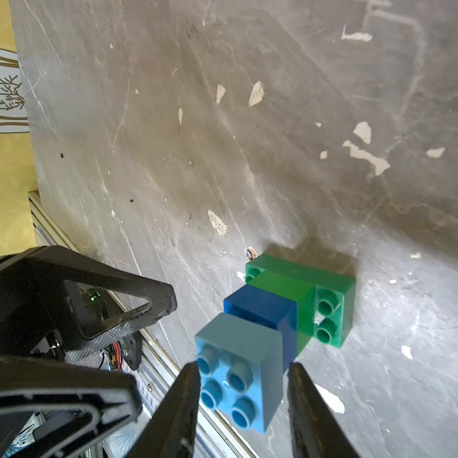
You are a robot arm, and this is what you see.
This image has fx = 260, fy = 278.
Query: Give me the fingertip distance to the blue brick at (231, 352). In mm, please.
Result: 10
